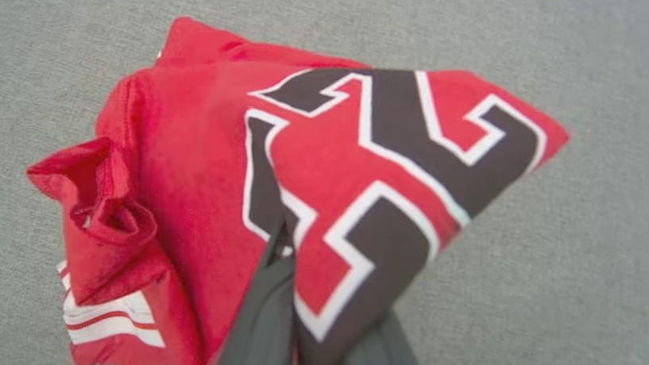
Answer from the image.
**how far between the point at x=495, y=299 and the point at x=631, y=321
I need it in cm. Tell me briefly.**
Estimated: 9.1 centimeters.

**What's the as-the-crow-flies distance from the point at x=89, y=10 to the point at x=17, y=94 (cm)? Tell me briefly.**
Approximately 7.2 centimeters.

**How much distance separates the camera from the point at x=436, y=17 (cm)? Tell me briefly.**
Roughly 27.6 centimeters from the viewpoint.

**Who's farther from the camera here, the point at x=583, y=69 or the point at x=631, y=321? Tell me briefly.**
The point at x=583, y=69 is more distant.

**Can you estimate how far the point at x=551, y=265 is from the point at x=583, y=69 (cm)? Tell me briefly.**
Straight line: 14.4 centimeters.

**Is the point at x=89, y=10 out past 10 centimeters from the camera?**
yes

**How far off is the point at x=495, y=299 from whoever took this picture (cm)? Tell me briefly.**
Estimated at 22.9 centimeters.

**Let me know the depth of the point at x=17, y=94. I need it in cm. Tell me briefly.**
23.0 centimeters from the camera.

